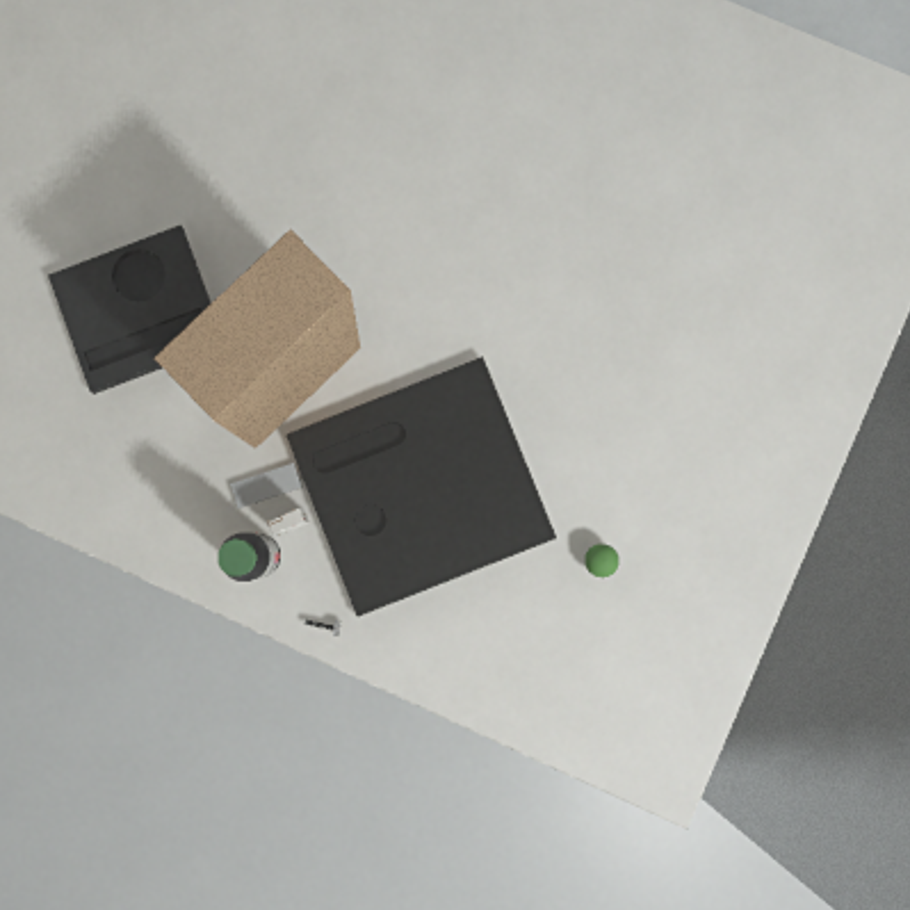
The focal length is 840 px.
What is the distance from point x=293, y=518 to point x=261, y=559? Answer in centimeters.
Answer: approximately 5.9 cm
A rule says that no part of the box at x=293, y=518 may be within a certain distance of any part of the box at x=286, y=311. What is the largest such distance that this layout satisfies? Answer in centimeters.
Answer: approximately 7.3 cm
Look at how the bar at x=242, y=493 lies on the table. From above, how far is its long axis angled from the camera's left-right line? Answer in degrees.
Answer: approximately 19°
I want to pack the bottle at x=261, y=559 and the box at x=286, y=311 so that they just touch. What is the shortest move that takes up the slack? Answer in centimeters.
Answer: approximately 8.1 cm
